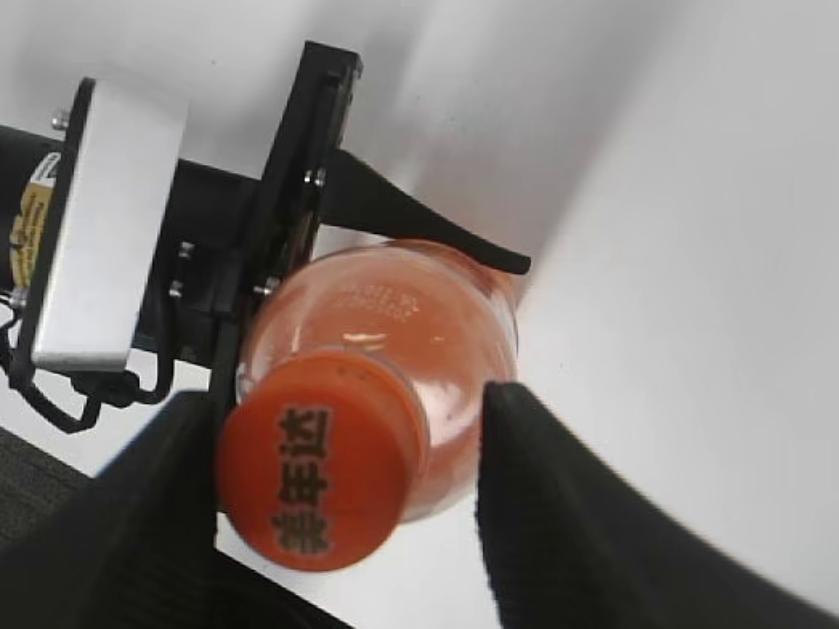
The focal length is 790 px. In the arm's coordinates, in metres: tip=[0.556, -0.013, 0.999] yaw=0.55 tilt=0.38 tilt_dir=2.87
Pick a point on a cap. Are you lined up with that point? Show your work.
Cap: at (323, 474)
Going straight down, the gripper lands at: (348, 446)
Gap right in the picture ≈ -0.001 m
Gap up in the picture ≈ 0.000 m
Picture right, in the arm's axes = (cos(yaw), sin(yaw)) = (cos(0.55), sin(0.55)) = (0.853, 0.523)
Picture up, in the arm's axes = (-sin(yaw), cos(yaw)) = (-0.523, 0.853)
Move = gap right · picture right + gap up · picture up = -0.001 · (0.853, 0.523) + 0.000 · (-0.523, 0.853) = (-0.001, -0.001) m
Target = tip + move = (0.556, -0.013) + (-0.001, -0.001) = (0.555, -0.014) m
Distance to move = √((-0.001)² + (-0.001)²) = 0.001 m
Lined up (within 0.02 m)? 0.001 < 0.02, so yes
